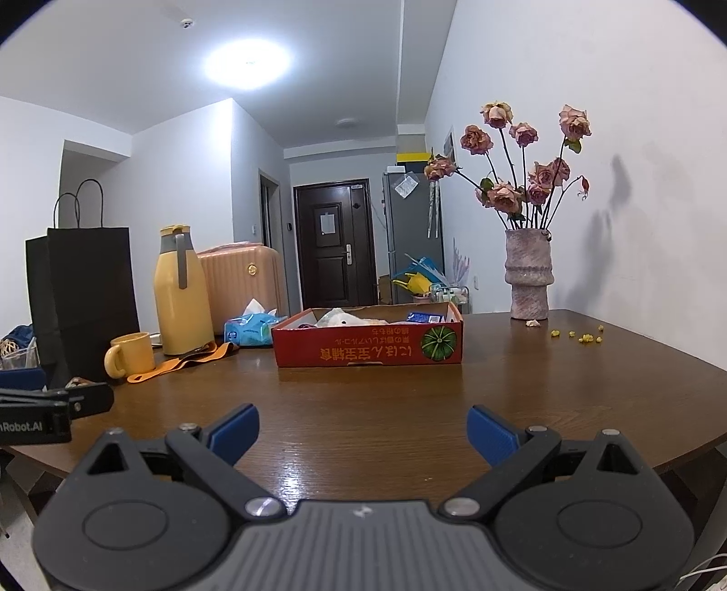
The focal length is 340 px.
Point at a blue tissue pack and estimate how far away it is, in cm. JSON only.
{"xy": [248, 328], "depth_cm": 74.2}
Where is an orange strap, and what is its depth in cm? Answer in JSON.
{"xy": [182, 360], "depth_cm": 63.0}
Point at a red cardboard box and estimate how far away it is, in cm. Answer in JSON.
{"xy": [368, 346], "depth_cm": 55.3}
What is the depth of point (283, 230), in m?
4.55
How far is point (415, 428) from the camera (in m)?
0.35
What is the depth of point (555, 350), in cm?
54.7
